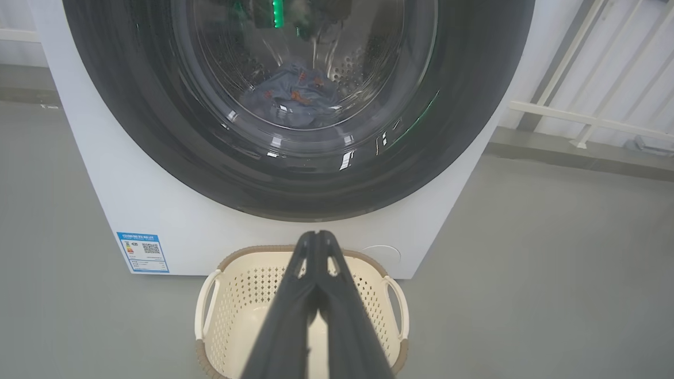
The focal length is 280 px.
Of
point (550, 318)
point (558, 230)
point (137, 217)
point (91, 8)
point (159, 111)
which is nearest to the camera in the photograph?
point (91, 8)

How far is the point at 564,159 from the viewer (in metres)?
1.446

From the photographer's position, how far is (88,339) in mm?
422

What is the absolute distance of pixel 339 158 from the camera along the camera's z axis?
1.372ft

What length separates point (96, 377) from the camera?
1.243 feet

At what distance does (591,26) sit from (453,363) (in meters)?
1.490

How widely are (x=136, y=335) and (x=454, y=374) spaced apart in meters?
0.576

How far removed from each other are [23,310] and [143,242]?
23.8cm

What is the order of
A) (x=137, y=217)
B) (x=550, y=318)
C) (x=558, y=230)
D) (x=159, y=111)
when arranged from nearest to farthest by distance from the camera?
(x=159, y=111) < (x=137, y=217) < (x=550, y=318) < (x=558, y=230)

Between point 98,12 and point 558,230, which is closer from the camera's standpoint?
point 98,12

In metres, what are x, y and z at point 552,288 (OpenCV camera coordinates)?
(0.574, 0.265, 0.735)

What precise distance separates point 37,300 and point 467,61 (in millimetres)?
790

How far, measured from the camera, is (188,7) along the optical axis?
0.315 m

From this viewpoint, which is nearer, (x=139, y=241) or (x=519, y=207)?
(x=139, y=241)

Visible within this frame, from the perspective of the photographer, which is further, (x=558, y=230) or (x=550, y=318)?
(x=558, y=230)

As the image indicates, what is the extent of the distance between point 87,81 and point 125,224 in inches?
9.32

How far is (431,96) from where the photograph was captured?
0.372m

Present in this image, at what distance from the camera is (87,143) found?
1.202ft

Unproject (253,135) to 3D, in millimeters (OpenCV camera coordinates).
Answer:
(-117, -76, 397)

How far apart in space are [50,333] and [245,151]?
1.509 feet

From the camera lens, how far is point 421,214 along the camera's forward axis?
506mm

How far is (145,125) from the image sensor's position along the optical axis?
344 millimetres

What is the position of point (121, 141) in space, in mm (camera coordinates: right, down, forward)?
(-294, -66, 371)
